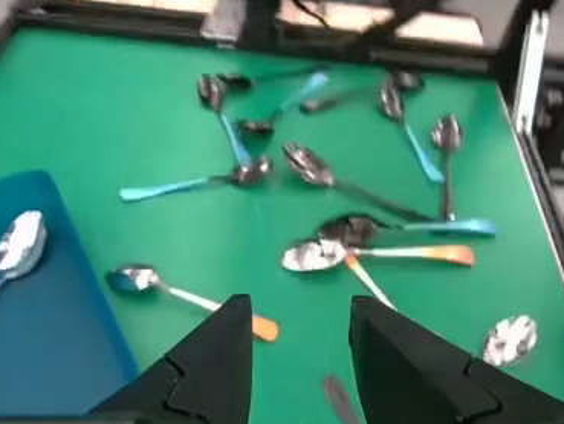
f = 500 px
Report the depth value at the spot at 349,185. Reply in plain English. Depth: 56.8 centimeters.
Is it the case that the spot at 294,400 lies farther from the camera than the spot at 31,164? No
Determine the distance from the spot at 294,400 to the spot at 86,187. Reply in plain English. approx 31.7 centimeters
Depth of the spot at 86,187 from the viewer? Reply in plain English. That's 53.2 centimeters.
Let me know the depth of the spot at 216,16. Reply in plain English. I'd say 76.5 centimeters.
